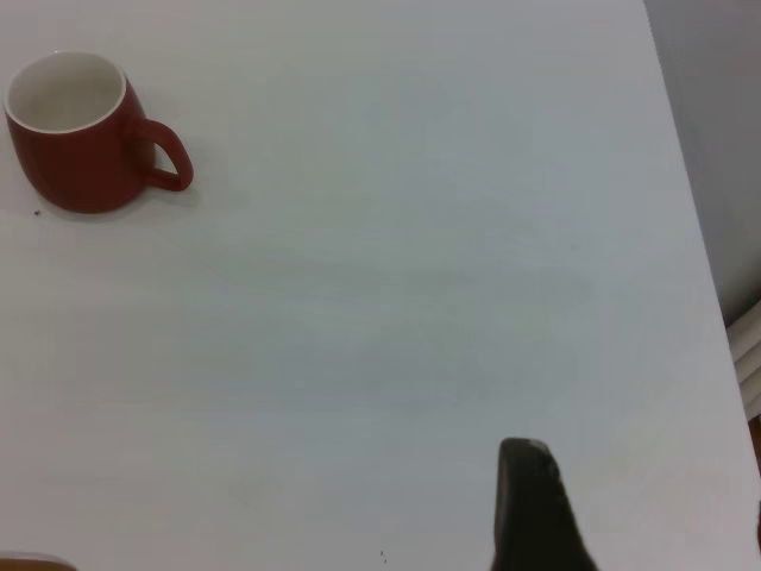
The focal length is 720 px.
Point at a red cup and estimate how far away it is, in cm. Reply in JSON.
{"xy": [77, 137], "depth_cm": 47.4}
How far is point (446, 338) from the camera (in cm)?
51.6
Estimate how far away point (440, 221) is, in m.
0.567
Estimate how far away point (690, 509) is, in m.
0.465
